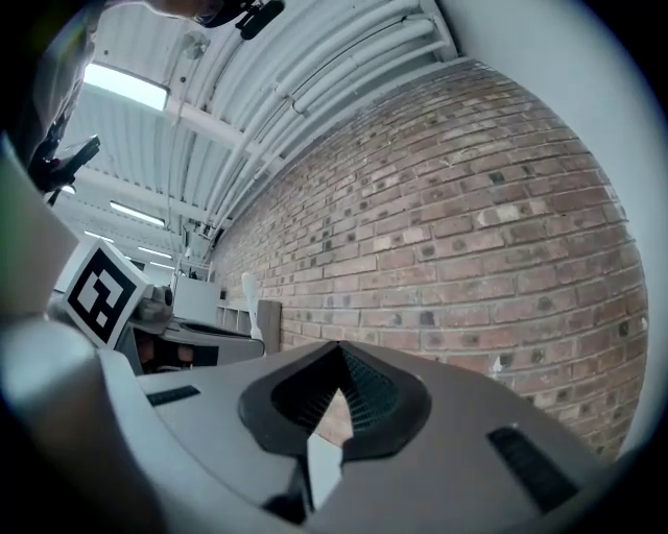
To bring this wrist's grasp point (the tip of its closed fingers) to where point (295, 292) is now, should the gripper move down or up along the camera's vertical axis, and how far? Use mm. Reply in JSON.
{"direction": "down", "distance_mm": 66}

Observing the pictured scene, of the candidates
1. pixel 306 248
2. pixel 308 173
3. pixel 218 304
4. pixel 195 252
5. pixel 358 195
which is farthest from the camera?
pixel 195 252

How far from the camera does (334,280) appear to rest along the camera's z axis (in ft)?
1.969

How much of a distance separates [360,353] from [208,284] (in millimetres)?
1966

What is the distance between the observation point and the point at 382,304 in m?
0.458

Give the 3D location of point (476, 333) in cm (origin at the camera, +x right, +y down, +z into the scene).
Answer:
(32.8, 15.4, 28.4)

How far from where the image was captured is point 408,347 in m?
0.380

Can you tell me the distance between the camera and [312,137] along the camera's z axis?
1.085m

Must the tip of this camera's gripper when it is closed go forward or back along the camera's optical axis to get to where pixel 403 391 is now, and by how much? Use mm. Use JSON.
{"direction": "back", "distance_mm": 56}

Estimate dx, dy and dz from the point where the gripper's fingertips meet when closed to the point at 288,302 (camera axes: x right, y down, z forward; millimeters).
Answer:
(-234, 123, 654)

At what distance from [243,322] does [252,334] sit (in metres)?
0.850

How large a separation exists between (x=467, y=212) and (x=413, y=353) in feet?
1.341

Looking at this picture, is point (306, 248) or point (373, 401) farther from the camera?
point (306, 248)

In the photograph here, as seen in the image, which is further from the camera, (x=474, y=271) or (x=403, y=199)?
(x=403, y=199)

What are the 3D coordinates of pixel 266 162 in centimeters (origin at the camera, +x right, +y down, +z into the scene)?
(-64.8, -97.7, 123.2)

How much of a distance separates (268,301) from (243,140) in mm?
1295

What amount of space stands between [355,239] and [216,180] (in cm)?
250.1

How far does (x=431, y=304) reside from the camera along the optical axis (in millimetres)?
371

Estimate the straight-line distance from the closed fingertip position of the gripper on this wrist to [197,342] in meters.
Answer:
0.108

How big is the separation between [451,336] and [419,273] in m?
0.183

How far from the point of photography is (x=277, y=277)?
34.95 inches

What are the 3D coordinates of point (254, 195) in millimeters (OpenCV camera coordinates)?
(-1047, -916, 1769)

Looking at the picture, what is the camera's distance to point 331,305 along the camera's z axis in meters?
0.583

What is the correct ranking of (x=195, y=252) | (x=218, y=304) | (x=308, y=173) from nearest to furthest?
(x=308, y=173), (x=218, y=304), (x=195, y=252)

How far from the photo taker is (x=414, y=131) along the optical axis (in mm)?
499

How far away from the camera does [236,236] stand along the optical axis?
1844 millimetres

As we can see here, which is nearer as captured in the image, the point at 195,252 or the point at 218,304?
the point at 218,304
